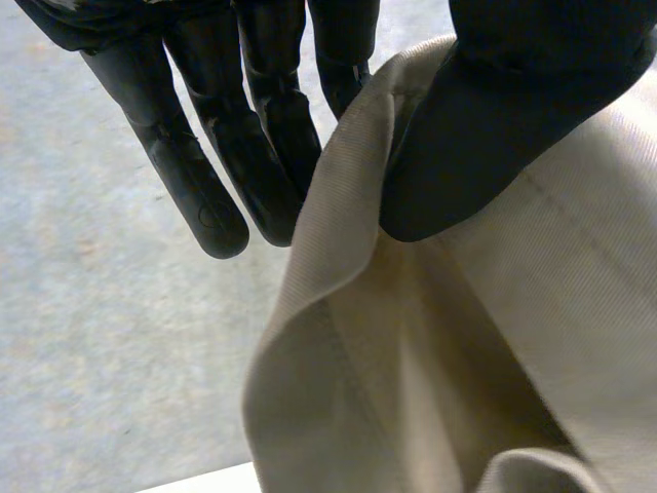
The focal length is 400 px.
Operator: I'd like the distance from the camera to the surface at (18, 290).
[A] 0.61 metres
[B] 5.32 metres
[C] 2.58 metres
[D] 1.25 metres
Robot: A
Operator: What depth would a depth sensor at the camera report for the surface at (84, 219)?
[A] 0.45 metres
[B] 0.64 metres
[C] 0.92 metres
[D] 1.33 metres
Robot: B
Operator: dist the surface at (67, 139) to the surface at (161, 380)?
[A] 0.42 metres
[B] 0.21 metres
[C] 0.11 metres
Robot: A
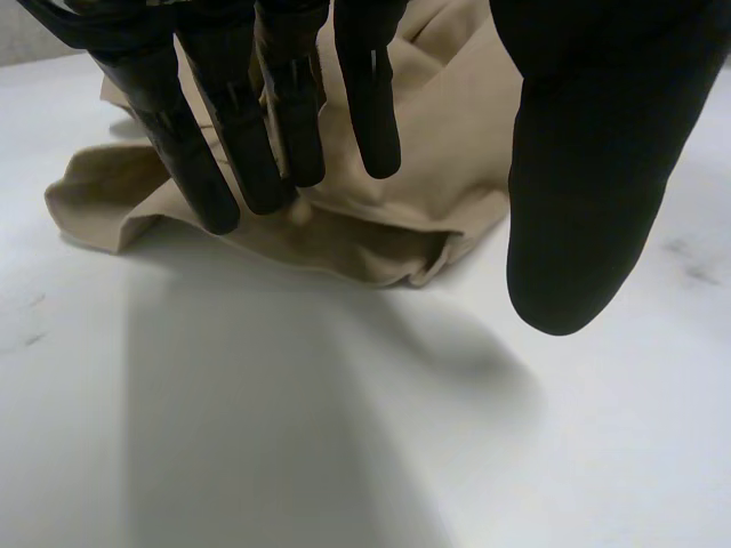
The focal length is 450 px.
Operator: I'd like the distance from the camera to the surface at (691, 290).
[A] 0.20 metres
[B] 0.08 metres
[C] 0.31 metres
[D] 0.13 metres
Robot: A
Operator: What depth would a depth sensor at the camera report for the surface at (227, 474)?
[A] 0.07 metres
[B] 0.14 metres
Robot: B
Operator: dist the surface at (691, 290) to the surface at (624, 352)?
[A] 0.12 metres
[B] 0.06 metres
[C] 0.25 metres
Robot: B
